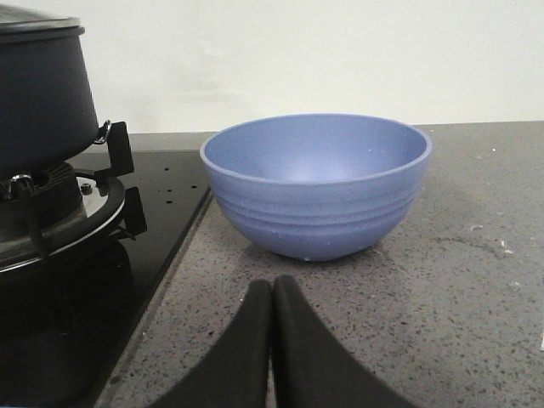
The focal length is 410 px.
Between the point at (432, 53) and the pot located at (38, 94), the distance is 18.5 in.
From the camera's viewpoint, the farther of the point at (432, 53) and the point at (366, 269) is the point at (432, 53).
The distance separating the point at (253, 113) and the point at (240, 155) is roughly 10.9 in.
